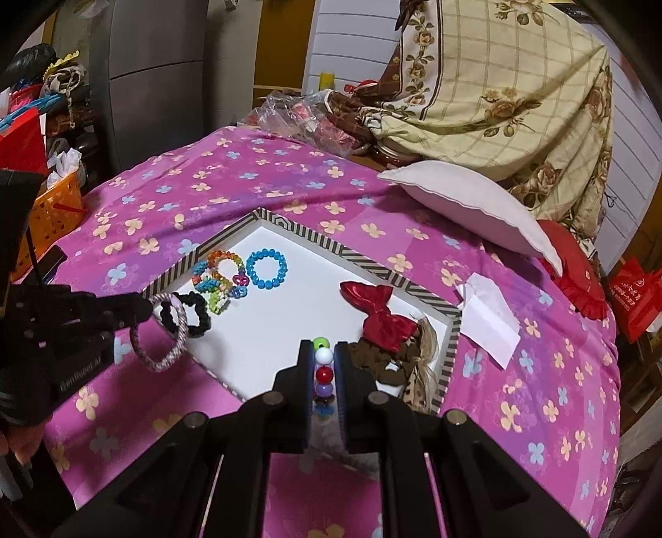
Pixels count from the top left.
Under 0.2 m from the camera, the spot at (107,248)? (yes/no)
No
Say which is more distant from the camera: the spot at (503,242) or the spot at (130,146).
The spot at (130,146)
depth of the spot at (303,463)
0.19 m
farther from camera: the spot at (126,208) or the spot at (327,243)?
The spot at (126,208)
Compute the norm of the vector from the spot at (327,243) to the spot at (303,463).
0.27 m
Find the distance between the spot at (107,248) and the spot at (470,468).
0.49 m
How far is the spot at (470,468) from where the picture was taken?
0.04 m
